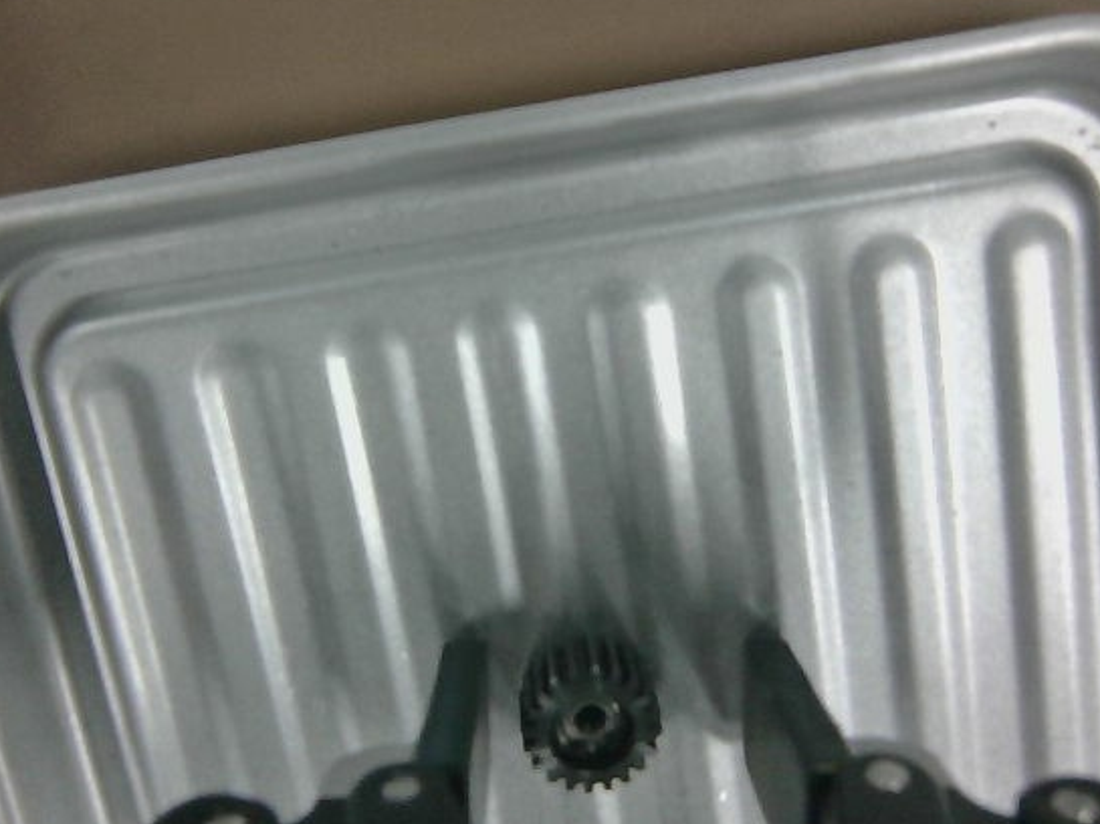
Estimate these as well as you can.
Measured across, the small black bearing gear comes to 2.1cm.
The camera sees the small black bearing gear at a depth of 14.3cm.
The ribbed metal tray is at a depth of 14.3cm.
